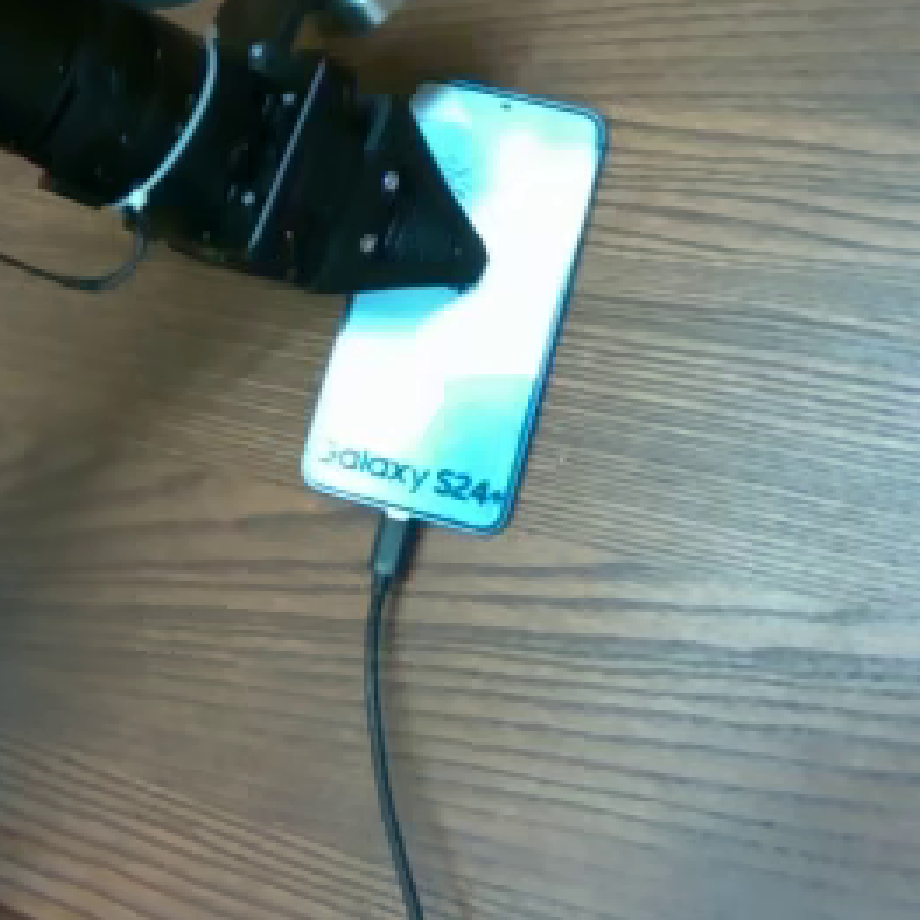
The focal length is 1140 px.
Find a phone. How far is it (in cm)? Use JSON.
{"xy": [421, 432], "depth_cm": 41.5}
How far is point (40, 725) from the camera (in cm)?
45.9
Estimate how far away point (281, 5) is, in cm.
36.5
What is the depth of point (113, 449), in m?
0.47
